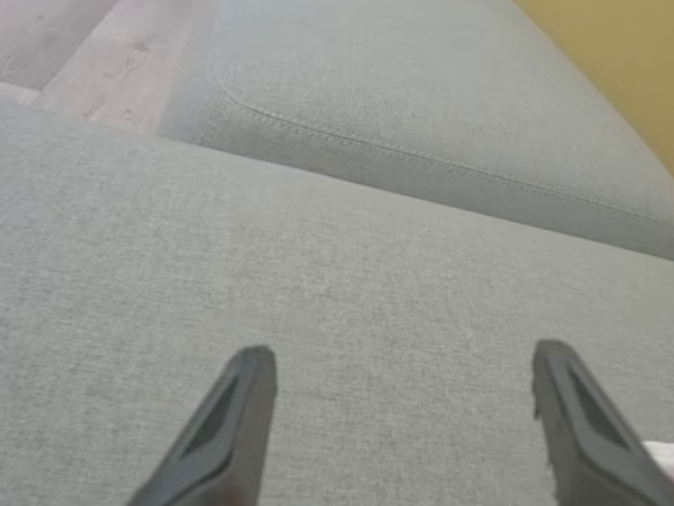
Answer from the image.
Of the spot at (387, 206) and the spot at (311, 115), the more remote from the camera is the spot at (311, 115).
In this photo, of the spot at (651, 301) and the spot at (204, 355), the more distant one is the spot at (651, 301).
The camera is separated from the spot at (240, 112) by 57 cm.
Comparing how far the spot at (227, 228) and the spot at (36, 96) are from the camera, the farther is the spot at (36, 96).
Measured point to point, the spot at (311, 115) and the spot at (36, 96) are 79 cm apart.
